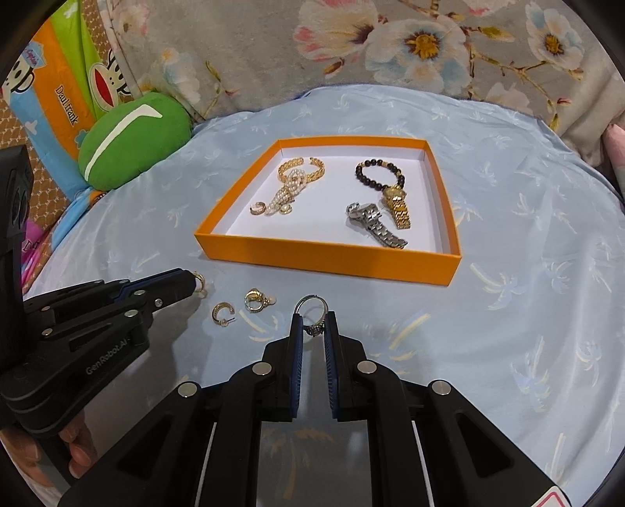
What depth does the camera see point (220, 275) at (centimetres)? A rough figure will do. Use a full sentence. The estimated depth of point (220, 275) from the camera is 20 centimetres.
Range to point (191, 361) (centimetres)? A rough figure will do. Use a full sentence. Point (191, 361) is at a depth of 14 centimetres.
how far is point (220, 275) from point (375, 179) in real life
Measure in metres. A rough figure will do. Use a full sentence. Point (220, 275) lies at a distance from point (375, 179) of about 0.19 metres.
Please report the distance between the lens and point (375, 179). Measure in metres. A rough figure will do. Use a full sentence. The range from the camera to point (375, 179) is 0.26 metres.
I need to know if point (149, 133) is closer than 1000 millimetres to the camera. yep
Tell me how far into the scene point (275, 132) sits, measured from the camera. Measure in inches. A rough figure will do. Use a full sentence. Measured from the camera, point (275, 132) is 16 inches away.
